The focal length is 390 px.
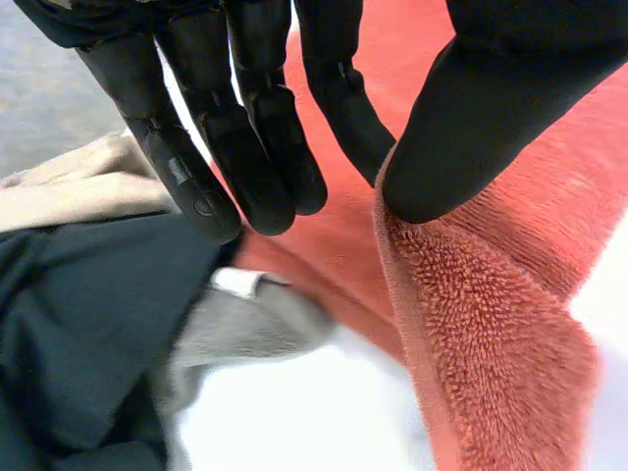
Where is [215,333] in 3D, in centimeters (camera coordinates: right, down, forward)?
(-6.3, 6.0, 24.3)

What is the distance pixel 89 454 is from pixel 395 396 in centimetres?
17.6

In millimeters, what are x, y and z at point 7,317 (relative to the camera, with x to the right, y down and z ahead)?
(-183, 47, 227)

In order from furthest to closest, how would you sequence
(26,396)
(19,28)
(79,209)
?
(19,28) → (79,209) → (26,396)

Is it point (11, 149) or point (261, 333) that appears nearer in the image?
point (261, 333)

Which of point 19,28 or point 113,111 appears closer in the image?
point 19,28

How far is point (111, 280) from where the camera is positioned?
26.1 cm

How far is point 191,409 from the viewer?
0.832 feet

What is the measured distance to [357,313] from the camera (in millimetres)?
236

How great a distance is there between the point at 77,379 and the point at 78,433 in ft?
0.10

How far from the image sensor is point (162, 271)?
0.891ft

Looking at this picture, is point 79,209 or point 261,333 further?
point 79,209

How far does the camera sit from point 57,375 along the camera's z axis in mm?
226

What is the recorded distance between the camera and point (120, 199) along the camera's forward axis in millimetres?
310

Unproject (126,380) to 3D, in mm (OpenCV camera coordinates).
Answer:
(-117, 88, 237)

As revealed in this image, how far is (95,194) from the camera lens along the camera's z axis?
0.31 meters

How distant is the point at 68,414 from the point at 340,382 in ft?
0.52

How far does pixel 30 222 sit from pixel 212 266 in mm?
146

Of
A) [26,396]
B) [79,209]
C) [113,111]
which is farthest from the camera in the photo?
[113,111]

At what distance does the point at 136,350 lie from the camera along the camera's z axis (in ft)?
0.81

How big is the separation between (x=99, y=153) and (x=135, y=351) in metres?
0.18

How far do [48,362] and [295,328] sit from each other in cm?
14.8

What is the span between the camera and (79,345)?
23.7cm
